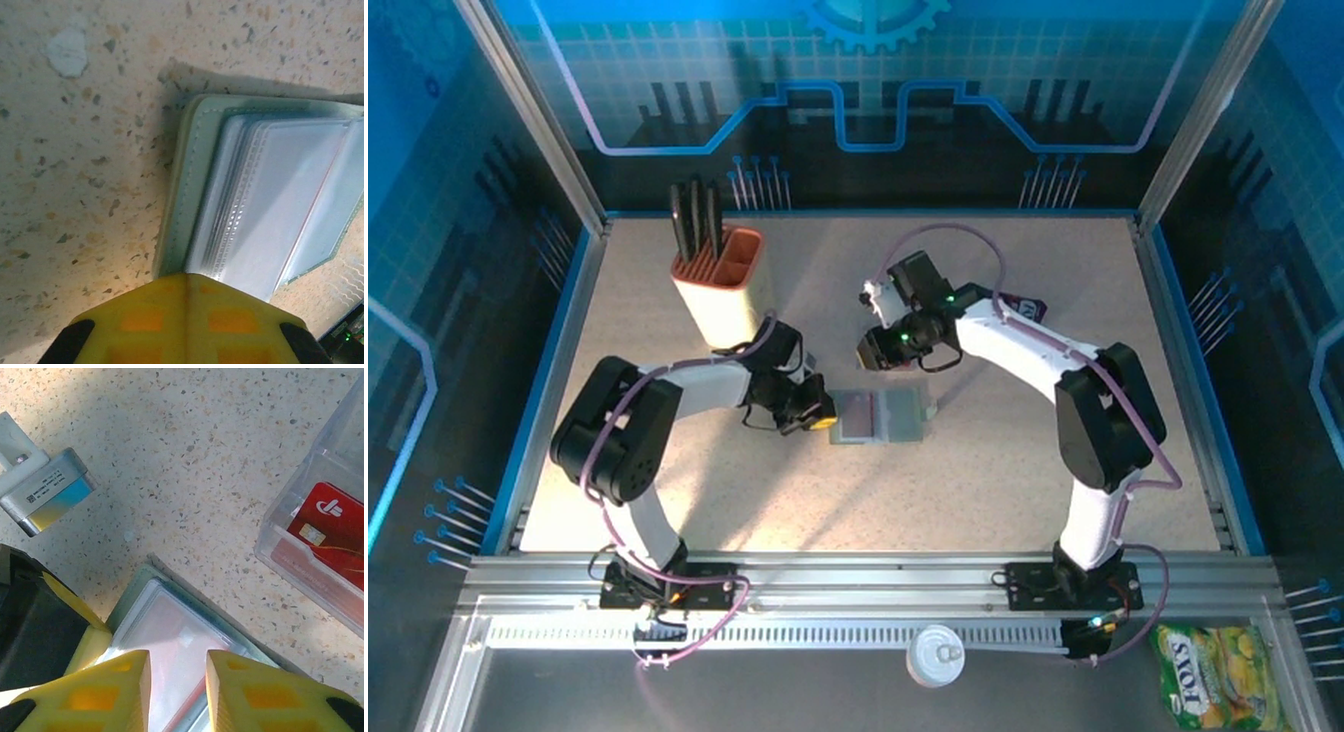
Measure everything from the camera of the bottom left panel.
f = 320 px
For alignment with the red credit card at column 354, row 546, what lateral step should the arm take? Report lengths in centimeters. 8 centimeters to the right
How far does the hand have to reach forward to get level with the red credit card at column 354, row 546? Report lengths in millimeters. 54 millimeters
